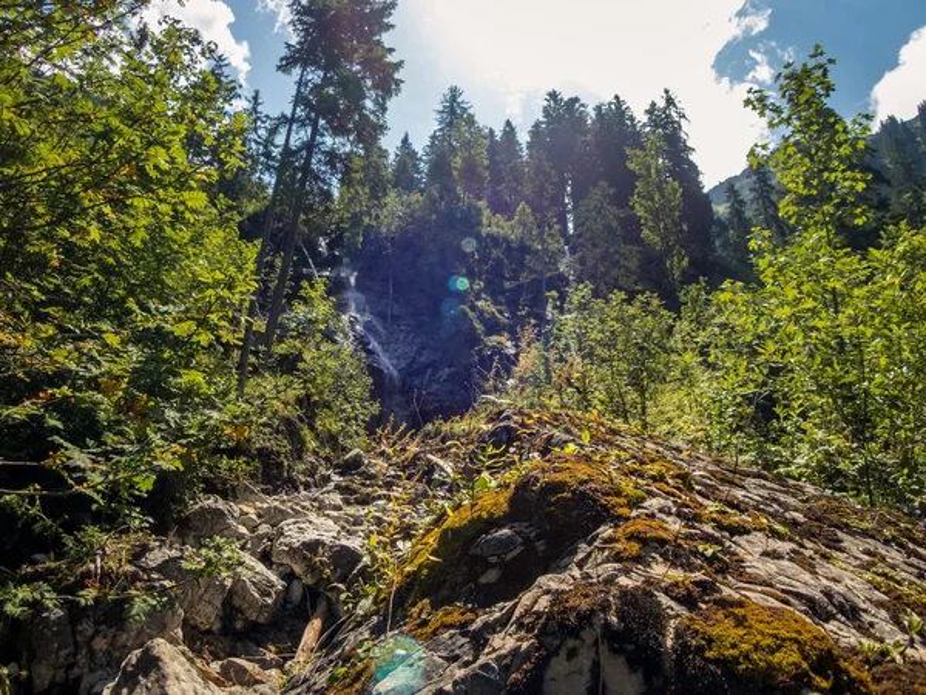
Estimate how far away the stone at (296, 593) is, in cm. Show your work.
Edge pixels: (298, 578), (291, 606)
True size ≈ 29.3 cm
Size in pixels = √((298 − 291)² + (606 − 578)²) = 29 px
Focal length ≈ 480 px
Distance from the camera = focal length × true size ÷ size in pixels = 480 × 29.3 ÷ 29 = 485.0 cm
